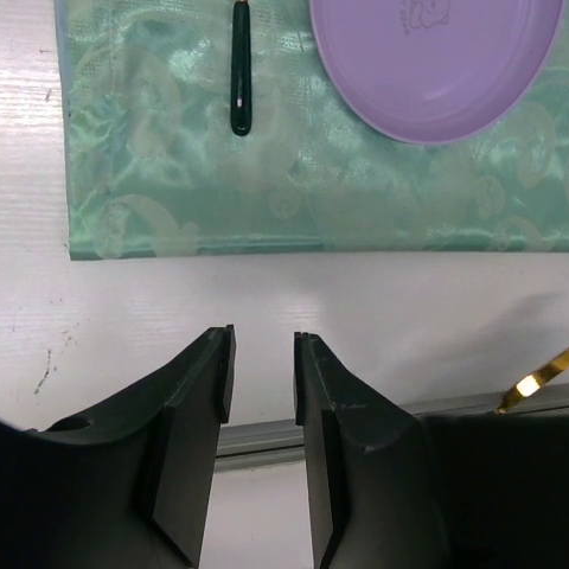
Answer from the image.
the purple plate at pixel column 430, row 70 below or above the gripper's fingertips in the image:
Above
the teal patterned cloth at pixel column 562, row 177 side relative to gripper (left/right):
Right
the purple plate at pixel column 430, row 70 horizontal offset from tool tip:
Right: 0.12 metres
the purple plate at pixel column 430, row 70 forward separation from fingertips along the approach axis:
0.27 metres
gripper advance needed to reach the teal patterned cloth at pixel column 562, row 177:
0.26 metres
